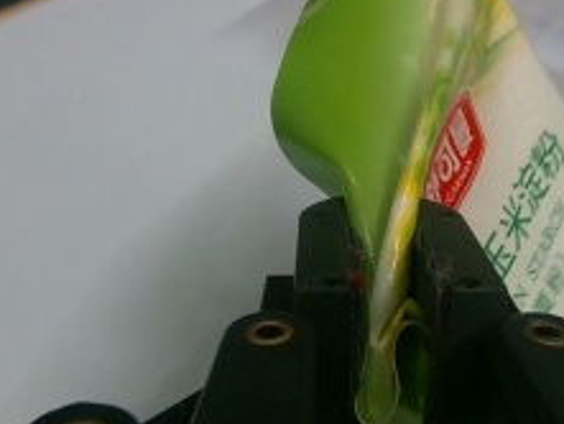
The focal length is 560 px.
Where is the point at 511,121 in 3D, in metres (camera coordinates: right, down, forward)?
(0.052, -0.020, 0.121)

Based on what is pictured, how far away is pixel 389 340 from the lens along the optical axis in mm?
85

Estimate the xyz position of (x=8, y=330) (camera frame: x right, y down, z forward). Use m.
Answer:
(-0.106, 0.046, 0.222)

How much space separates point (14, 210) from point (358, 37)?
0.21 m

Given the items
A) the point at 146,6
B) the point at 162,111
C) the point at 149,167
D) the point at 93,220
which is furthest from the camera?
the point at 146,6

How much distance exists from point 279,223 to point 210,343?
0.07 m

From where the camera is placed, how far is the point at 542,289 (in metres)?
0.12

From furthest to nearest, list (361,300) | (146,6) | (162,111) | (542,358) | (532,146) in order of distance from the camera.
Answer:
(146,6) > (162,111) > (532,146) > (361,300) > (542,358)

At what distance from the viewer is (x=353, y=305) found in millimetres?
79

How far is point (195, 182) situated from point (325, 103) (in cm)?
17.9

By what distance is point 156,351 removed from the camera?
8.51 inches

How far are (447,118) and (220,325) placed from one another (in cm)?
14.4

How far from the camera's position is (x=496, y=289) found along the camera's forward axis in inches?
2.90

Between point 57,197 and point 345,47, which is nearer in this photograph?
point 345,47

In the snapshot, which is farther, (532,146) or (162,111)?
(162,111)

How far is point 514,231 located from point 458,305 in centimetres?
5.5

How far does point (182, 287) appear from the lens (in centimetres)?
23.4

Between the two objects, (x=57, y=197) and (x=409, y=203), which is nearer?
(x=409, y=203)

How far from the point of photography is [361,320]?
83mm

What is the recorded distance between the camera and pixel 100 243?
0.25 m

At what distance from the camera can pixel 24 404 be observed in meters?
0.20

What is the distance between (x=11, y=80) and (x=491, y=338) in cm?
31.5

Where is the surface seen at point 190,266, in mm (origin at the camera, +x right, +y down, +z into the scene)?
(-39, 24, 240)
